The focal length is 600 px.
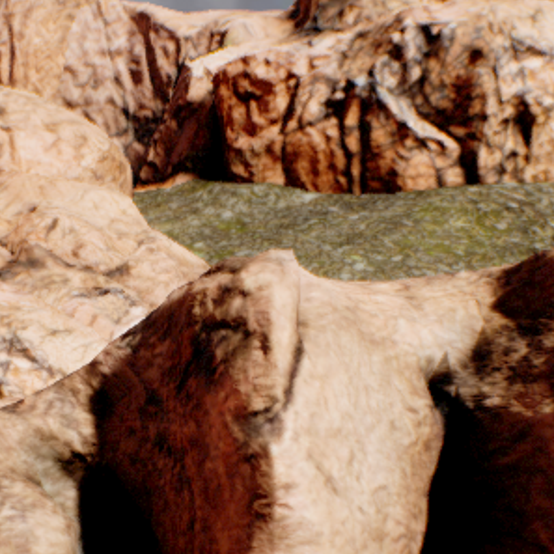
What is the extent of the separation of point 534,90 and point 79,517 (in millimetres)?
57495

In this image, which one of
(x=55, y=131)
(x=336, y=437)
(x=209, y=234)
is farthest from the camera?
(x=55, y=131)

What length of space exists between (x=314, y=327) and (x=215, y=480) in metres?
1.16

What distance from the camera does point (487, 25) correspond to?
56177 millimetres

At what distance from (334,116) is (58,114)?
84.9 ft

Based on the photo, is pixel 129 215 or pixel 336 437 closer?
pixel 336 437

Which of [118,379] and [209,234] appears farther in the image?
[209,234]

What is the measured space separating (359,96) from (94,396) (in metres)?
54.3

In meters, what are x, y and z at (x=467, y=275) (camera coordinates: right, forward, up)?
(1.56, 5.56, -0.04)

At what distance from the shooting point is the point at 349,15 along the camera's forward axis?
243 ft

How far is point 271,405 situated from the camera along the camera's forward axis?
3339 mm

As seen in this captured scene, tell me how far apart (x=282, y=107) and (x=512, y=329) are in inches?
2288

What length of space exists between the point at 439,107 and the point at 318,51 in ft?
40.8

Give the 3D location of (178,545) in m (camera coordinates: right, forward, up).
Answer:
(-0.69, 3.95, -1.91)

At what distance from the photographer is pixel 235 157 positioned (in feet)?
202

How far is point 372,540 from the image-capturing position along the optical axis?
346 centimetres

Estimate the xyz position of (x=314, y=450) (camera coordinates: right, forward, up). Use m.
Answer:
(0.21, 3.36, -0.99)

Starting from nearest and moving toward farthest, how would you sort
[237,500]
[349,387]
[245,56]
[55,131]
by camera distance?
[237,500], [349,387], [55,131], [245,56]

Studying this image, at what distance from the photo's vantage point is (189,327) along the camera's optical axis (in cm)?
403

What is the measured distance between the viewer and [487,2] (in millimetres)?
60395

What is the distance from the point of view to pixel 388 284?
218 inches

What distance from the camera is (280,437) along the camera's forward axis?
3.26 meters

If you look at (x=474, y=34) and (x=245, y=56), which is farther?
(x=245, y=56)
